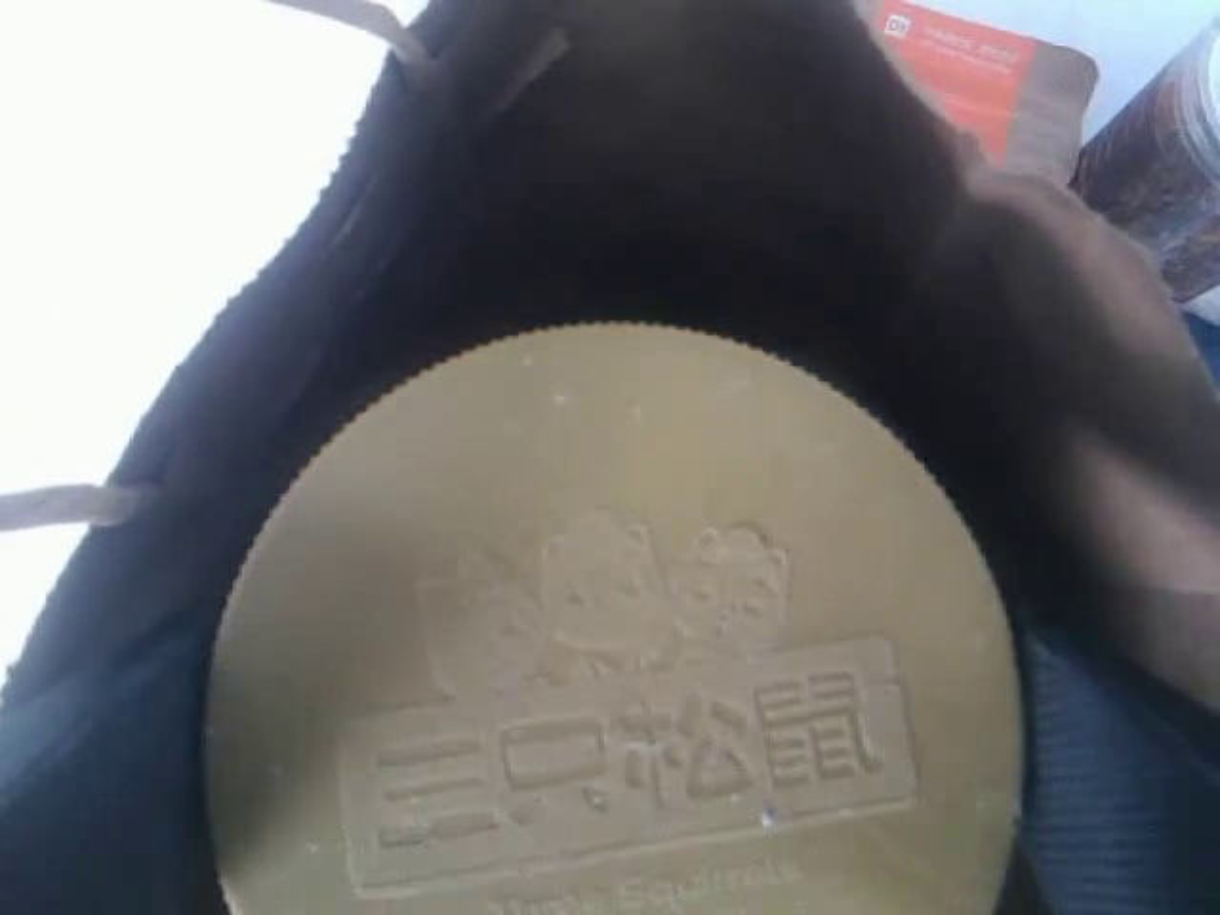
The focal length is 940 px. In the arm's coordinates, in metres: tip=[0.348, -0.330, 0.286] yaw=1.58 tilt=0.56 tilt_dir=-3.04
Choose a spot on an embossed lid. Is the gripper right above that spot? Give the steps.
Embossed lid: at (610, 647)
Going straight down, the gripper lands at: (621, 665)
Gap right in the picture ≈ -0.001 m
Gap up in the picture ≈ 0.003 m
Picture right, in the arm's axes = (cos(yaw), sin(yaw)) = (cos(1.58), sin(1.58)) = (-0.009, 1.000)
Picture up, in the arm's axes = (-sin(yaw), cos(yaw)) = (-1.000, -0.009)
Move = gap right * picture right + gap up * picture up = -0.001 * (-0.009, 1.000) + 0.003 * (-1.000, -0.009) = (-0.003, -0.001) m
Goal = tip + move = (0.348, -0.330) + (-0.003, -0.001) = (0.345, -0.331) m
Length of the move = sqrt((-0.003)^2 + (-0.001)^2) = 0.003 m
Lined up (within 0.02 m)? 0.003 < 0.02, so yes
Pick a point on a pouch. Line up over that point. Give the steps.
Pouch: at (971, 60)
Going straight down, the gripper lands at: (621, 665)
Gap right in the picture ≈ 0.138 m
Gap up in the picture ≈ 0.234 m
Picture right, in the arm's axes = (cos(yaw), sin(yaw)) = (cos(1.58), sin(1.58)) = (-0.009, 1.000)
Picture up, in the arm's axes = (-sin(yaw), cos(yaw)) = (-1.000, -0.009)
Move = gap right * picture right + gap up * picture up = 0.138 * (-0.009, 1.000) + 0.234 * (-1.000, -0.009) = (-0.235, 0.136) m
Goal = tip + move = (0.348, -0.330) + (-0.235, 0.136) = (0.113, -0.194) m
Length of the move = sqrt((-0.235)^2 + 0.136^2) = 0.272 m
Lined up before the move (within 0.02 m)? 0.272 >= 0.02, so no
